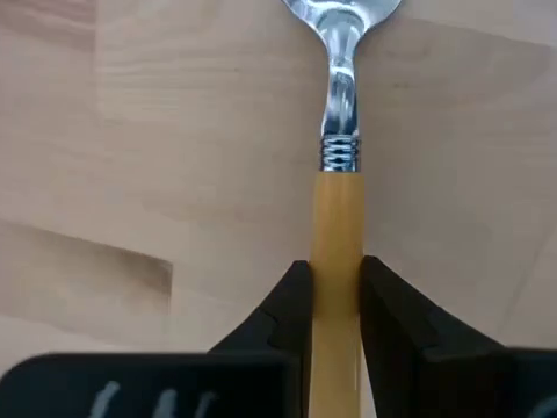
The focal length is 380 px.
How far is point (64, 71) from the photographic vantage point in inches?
4.80

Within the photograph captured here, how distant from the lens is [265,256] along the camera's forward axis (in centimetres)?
13.3

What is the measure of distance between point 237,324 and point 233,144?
0.229 feet

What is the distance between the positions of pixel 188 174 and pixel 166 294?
0.164 feet

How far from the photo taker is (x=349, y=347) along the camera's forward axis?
93mm

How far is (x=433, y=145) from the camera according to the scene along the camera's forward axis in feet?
0.36

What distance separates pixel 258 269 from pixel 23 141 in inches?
3.68

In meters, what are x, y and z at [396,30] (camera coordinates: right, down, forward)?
(0.033, -0.049, 0.103)

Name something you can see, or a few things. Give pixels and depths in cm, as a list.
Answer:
- spoon [338, 221]: 9.6 cm

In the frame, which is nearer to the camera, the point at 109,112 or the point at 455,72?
the point at 455,72

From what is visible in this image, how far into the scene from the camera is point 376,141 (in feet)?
0.37

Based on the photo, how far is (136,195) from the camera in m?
0.13

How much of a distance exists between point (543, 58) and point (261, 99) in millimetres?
79

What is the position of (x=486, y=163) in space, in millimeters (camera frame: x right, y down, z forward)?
(63, -14, 111)

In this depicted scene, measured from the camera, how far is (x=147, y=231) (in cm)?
13.8

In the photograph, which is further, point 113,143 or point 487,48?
point 113,143

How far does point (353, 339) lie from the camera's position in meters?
0.09
